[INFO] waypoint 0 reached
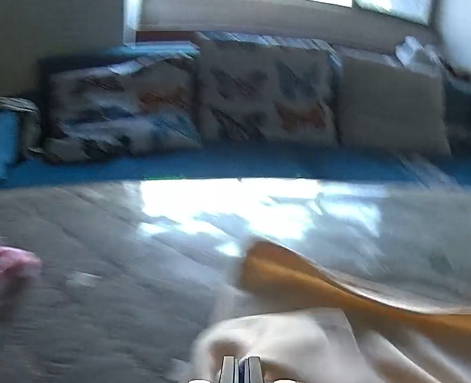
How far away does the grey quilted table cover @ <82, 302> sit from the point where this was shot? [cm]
28.0 cm
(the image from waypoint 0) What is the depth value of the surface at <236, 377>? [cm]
11.2 cm
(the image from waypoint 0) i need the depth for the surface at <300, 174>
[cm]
139.1 cm
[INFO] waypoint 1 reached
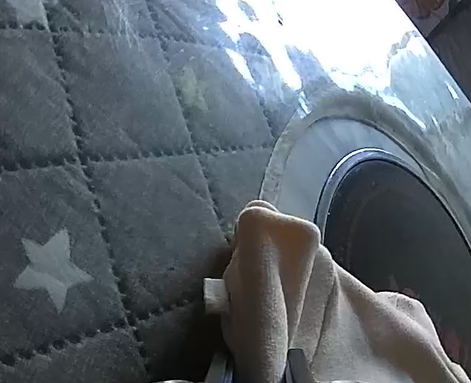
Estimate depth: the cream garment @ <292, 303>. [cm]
16.6 cm
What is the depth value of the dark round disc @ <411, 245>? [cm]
32.4 cm
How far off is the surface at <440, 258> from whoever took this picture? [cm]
35.1 cm
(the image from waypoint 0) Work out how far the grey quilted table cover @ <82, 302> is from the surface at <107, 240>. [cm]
8.9 cm
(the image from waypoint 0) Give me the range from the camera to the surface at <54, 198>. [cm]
43.2 cm
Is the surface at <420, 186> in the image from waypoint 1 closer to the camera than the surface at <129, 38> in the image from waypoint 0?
yes
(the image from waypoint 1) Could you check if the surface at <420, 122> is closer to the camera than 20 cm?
no
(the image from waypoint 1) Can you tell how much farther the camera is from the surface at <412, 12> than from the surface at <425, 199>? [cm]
128.2 cm
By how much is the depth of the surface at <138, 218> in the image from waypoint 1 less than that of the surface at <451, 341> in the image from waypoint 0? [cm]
8.2 cm
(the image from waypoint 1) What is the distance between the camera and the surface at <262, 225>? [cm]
16.6 cm
